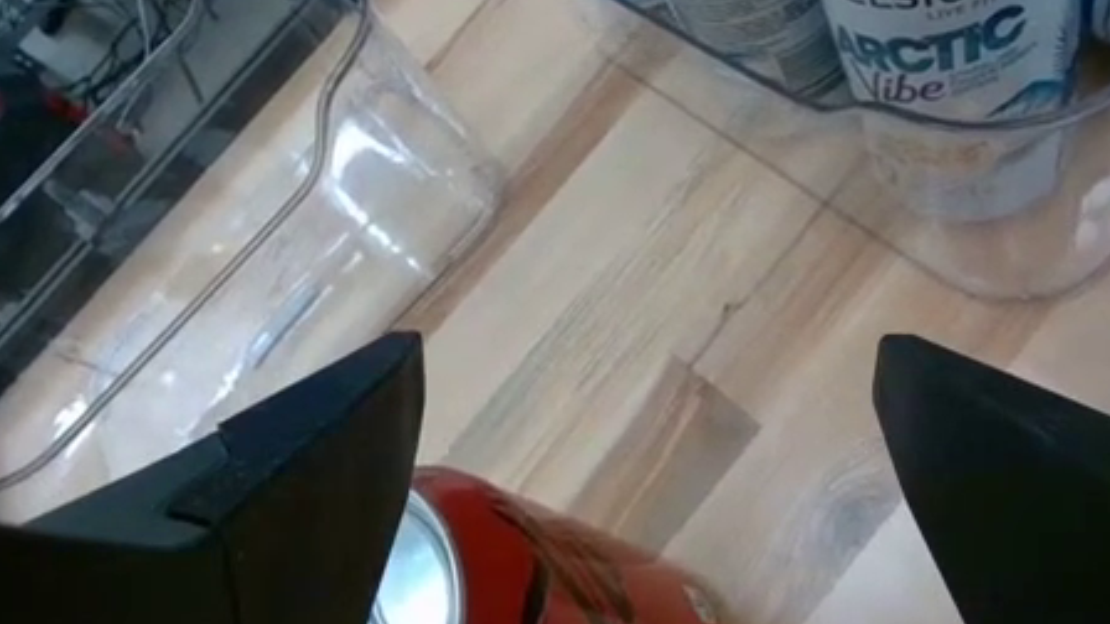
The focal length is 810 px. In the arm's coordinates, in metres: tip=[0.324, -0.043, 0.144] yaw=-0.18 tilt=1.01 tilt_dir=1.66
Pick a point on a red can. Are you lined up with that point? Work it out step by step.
Red can: at (516, 573)
Going straight down, the gripper lands at: (831, 582)
Error right in the image ≈ -0.041 m
Error up in the image ≈ -0.015 m
Image right, in the arm's axes = (cos(yaw), sin(yaw)) = (cos(-0.18), sin(-0.18)) = (0.984, -0.179)
Image up, in the arm's axes = (-sin(yaw), cos(yaw)) = (0.179, 0.984)
Move = error right · image right + error up · image up = -0.041 · (0.984, -0.179) + (-0.015) · (0.179, 0.984) = (-0.043, -0.007) m
Target = tip + move = (0.324, -0.043) + (-0.043, -0.007) = (0.281, -0.050) m
Distance to move = √((-0.043)² + (-0.007)²) = 0.044 m
Lined up (within 0.02 m)? 0.044 ≥ 0.02, so no
